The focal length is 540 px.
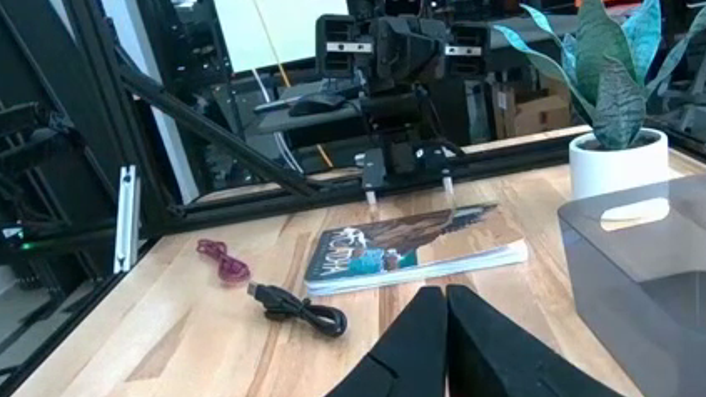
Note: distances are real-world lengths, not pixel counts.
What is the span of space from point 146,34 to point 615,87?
3.553 m

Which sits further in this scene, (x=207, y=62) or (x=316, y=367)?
(x=207, y=62)

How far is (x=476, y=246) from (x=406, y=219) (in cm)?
12.1

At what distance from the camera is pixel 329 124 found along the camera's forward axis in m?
1.082

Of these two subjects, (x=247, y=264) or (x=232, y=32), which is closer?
(x=247, y=264)

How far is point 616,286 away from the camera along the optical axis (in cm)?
31.2

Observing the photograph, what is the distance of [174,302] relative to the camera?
0.574 metres

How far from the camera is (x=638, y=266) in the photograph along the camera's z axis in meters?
0.425

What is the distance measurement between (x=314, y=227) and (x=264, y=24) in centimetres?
259.8

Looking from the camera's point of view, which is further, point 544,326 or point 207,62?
point 207,62

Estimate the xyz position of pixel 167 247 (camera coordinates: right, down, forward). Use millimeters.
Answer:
(-242, 66, 730)

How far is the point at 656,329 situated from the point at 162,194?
667 millimetres

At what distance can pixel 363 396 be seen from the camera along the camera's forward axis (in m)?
0.062

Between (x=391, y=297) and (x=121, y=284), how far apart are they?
13.61 inches

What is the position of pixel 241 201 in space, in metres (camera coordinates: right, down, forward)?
(-0.162, 0.004, 0.809)

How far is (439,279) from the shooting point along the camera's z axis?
0.499 m

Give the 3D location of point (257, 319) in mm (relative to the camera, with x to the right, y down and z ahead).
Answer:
(-86, 112, 502)

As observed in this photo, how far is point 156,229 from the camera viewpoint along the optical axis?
0.785m

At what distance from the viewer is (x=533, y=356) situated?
0.071m

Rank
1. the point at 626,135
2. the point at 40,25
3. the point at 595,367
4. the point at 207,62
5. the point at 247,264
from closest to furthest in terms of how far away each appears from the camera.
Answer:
the point at 595,367
the point at 626,135
the point at 247,264
the point at 40,25
the point at 207,62

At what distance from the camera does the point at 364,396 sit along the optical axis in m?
0.062

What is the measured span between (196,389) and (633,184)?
0.442 metres

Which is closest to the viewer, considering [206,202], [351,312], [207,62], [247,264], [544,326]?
[544,326]
